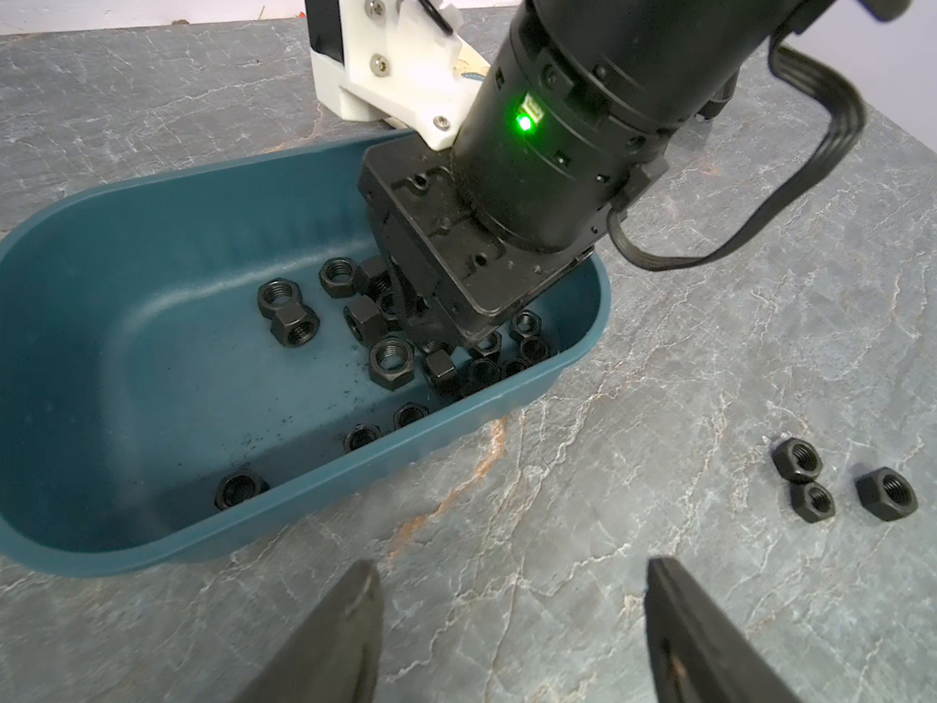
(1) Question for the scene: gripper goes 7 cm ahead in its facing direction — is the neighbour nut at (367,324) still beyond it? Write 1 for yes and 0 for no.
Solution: 1
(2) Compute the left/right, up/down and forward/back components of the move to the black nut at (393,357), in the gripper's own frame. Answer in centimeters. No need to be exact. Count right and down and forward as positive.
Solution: [-6, 3, 15]
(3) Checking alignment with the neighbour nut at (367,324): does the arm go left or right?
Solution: left
